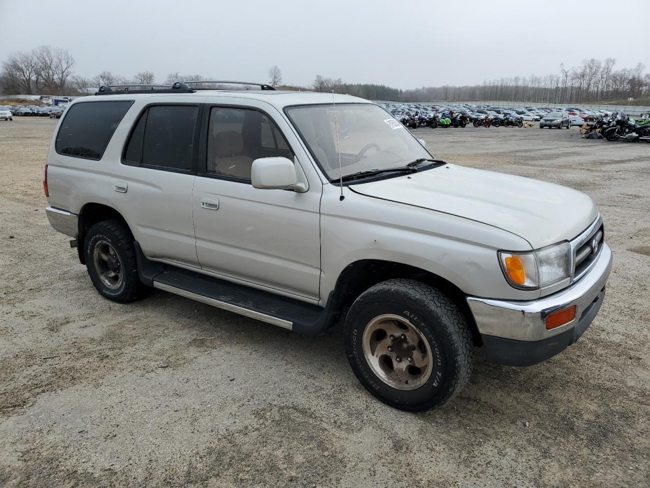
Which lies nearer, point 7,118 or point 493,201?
point 493,201

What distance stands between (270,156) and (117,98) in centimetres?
191

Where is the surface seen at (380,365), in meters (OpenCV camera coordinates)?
(0.35, 0.77, 3.28)

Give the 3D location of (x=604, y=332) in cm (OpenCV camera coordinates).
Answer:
(231, 73, 427)

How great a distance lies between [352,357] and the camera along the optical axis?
3.34 m

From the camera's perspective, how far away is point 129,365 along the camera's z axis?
148 inches

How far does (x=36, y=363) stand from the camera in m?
3.81

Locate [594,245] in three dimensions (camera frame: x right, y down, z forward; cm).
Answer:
(178, 1, 340)

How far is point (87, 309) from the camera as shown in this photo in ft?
15.8

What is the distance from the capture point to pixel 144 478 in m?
2.65

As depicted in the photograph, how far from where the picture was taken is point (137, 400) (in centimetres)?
333

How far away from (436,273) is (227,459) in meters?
1.53

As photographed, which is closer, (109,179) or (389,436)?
(389,436)

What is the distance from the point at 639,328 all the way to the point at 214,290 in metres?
3.54

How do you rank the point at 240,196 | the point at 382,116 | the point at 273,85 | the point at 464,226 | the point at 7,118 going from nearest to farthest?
the point at 464,226
the point at 240,196
the point at 382,116
the point at 273,85
the point at 7,118

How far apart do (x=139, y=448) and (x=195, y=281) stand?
1.59 metres

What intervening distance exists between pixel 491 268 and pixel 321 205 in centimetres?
113

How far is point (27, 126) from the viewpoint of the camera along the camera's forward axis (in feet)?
132

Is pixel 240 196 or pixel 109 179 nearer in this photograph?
pixel 240 196

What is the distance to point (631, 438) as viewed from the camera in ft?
9.62

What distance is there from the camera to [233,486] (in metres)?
2.59

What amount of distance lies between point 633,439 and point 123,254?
4.03 meters

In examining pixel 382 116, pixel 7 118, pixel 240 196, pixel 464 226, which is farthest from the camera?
pixel 7 118
